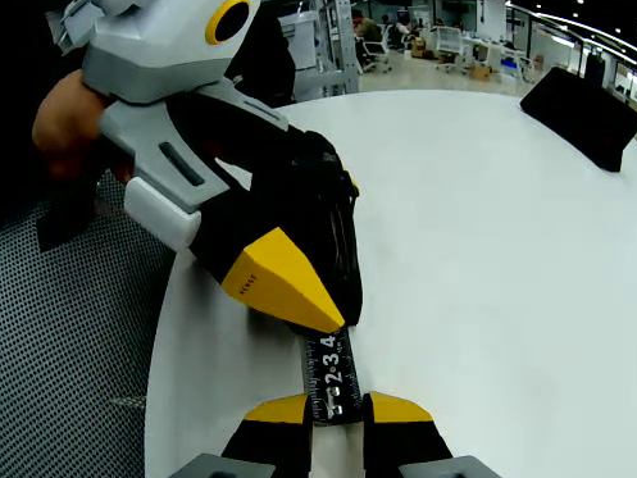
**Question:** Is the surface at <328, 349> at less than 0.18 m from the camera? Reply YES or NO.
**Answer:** YES

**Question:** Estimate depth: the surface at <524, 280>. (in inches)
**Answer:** 5.7 in

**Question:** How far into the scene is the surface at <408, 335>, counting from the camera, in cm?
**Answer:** 13.8 cm

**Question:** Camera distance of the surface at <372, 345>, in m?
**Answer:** 0.138 m

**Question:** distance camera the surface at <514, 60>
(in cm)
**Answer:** 246.4 cm

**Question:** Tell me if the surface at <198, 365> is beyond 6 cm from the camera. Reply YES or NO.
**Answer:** YES

